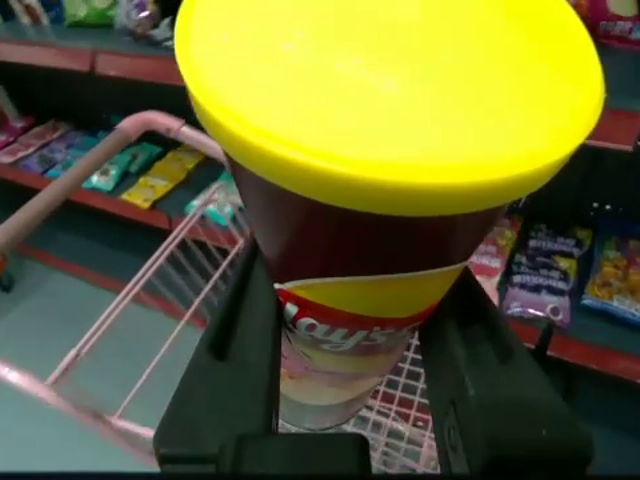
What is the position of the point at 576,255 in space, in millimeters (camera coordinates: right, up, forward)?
(490, -29, 823)

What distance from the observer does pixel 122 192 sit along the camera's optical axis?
3.772 feet

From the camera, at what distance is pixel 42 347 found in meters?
1.448

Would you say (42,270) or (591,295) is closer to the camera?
(591,295)

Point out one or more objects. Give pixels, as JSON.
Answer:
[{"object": "yellow lid", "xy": [380, 108]}]

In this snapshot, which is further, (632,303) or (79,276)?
(79,276)

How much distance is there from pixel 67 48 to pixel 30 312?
3.630 feet

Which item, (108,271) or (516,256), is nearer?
(516,256)

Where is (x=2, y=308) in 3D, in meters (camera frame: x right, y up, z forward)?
(-1.186, -0.256, 1.578)

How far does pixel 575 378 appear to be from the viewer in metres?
1.064

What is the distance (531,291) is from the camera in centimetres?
78.3

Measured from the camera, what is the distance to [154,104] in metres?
1.216

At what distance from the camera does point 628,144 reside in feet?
1.529

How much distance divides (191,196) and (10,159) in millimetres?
699

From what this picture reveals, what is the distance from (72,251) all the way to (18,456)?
0.767m

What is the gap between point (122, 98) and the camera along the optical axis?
1.253 meters

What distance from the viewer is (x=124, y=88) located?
121.6 centimetres
